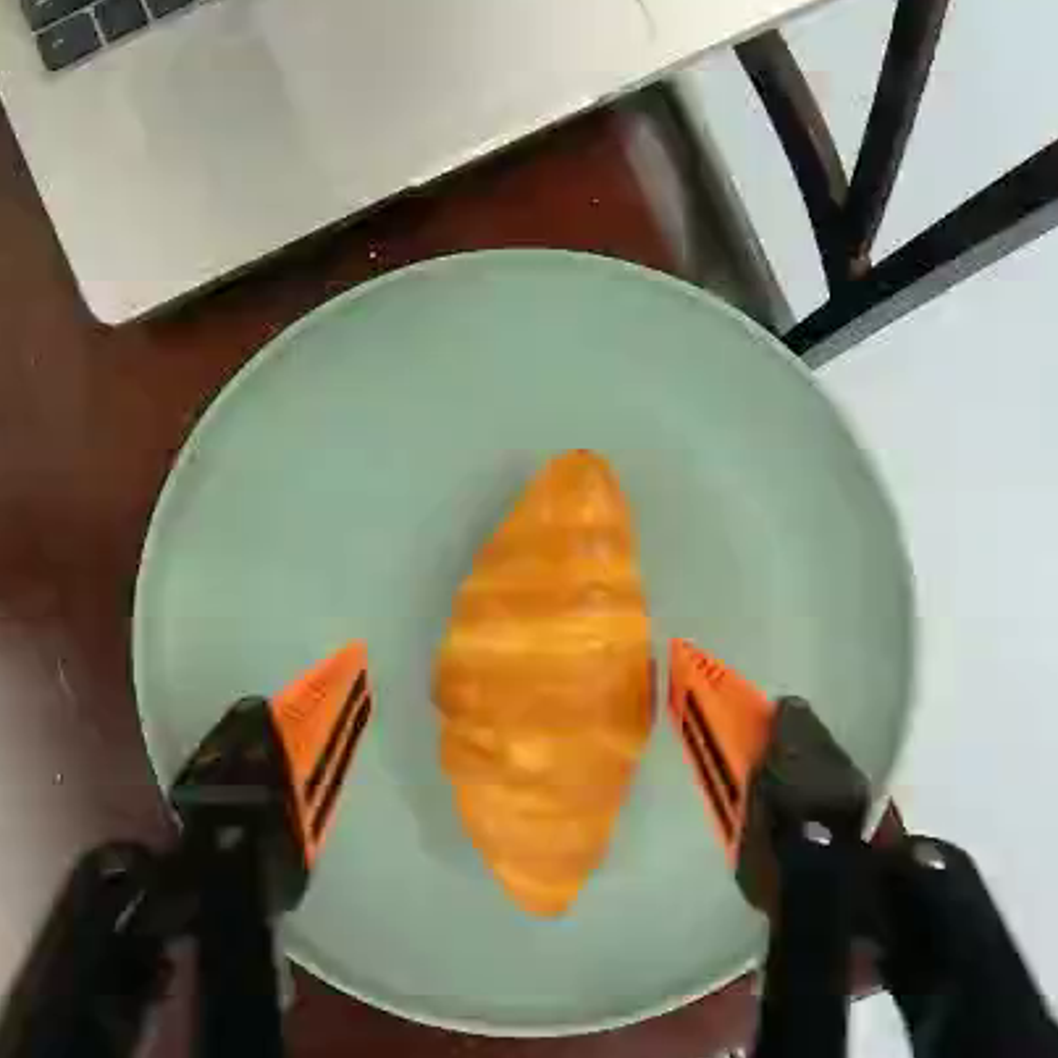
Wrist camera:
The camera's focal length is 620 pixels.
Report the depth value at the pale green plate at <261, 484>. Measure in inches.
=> 8.2 in
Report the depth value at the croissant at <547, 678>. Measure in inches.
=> 6.8 in
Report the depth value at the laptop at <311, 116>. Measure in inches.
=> 8.3 in
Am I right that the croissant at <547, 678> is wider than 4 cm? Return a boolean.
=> True
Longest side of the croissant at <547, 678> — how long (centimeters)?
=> 13.7 cm
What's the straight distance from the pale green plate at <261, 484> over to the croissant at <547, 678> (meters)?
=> 0.116 m
